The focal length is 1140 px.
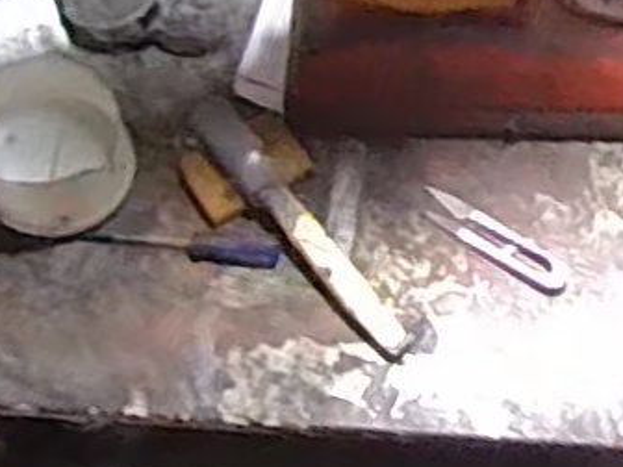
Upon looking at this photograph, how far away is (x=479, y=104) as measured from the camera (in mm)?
706

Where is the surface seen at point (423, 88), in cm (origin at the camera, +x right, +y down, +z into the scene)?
(6.9, -9.0, 69.7)

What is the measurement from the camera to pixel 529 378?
64.0 cm

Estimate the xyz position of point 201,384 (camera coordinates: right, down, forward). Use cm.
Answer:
(-6.1, 8.5, 65.7)

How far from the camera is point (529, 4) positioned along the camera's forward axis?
0.630 m

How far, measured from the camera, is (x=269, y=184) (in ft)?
2.246

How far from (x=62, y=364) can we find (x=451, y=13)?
0.299 metres

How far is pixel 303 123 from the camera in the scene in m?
0.723

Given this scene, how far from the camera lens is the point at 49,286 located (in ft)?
2.263

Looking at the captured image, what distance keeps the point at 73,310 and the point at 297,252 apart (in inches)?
5.29

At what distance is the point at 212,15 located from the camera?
0.756 meters

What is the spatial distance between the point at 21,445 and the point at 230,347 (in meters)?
0.349

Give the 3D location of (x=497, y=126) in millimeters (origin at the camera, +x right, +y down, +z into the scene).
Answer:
(118, -68, 716)

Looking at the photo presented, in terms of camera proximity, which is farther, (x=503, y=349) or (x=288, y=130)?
(x=288, y=130)

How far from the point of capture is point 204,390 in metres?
0.656

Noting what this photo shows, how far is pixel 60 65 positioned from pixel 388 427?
0.986ft

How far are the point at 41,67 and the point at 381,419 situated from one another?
297mm

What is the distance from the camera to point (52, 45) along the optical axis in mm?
727

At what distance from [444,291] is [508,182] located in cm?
8.4
